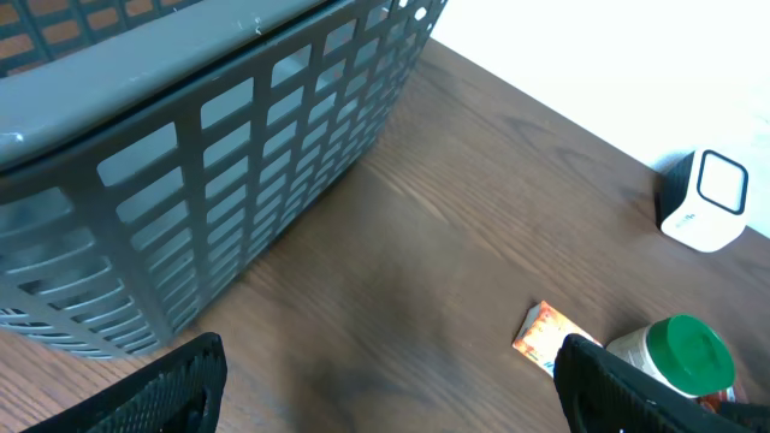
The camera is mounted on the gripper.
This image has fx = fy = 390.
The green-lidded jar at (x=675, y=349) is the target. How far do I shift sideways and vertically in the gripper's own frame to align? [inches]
10 in to the right, 7 in down.
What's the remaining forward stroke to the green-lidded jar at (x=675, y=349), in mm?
Approx. 175 mm.
